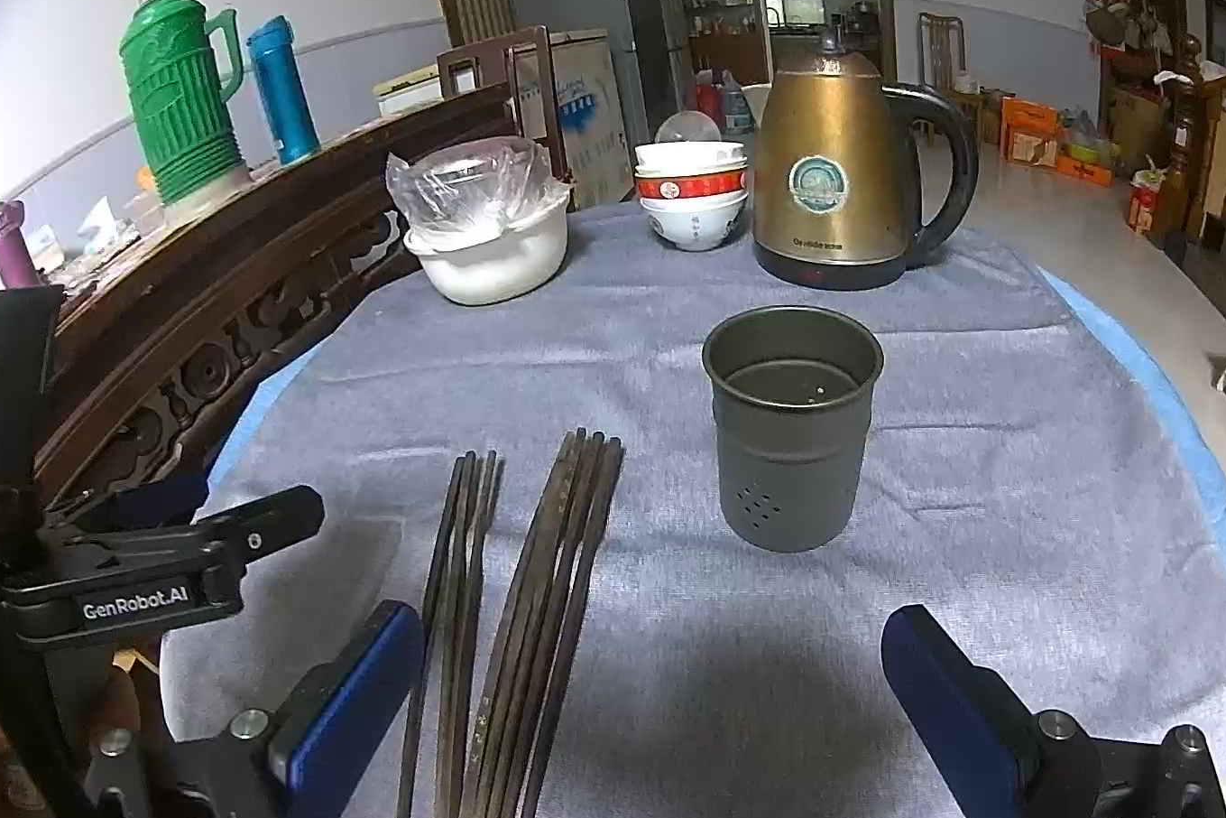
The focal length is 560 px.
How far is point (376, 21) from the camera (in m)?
1.488
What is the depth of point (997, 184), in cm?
247.6
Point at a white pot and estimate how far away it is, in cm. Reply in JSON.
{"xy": [511, 264], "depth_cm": 51.3}
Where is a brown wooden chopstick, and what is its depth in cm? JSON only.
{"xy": [576, 516], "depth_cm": 31.1}
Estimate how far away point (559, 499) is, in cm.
31.7
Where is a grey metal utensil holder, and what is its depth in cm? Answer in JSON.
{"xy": [791, 374], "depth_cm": 27.6}
